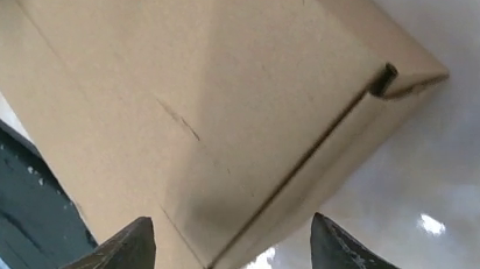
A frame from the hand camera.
If we only count the gripper's forward direction, how far is the box at (199, 75) from the fingertips in inches?
Answer: 1.1
Sideways distance, fingertips to the box at (199, 75) in inches?
Answer: left by 0.4
